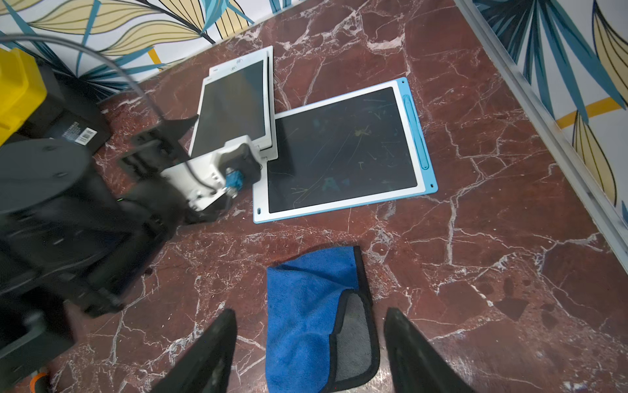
Which is the more faraway one, the point at [184, 272] or the point at [74, 80]? -> The point at [74, 80]
the depth at the point at [481, 265]? -> 0.277 m
What's the range from the camera to the point at [198, 297]? -> 0.368 m
i need the depth for the point at [228, 330] -> 0.086 m
How far do you reckon the point at [228, 330] is from the point at [74, 80]? -> 0.809 m
What's the depth of the point at [200, 170] in this frame? -> 0.242 m
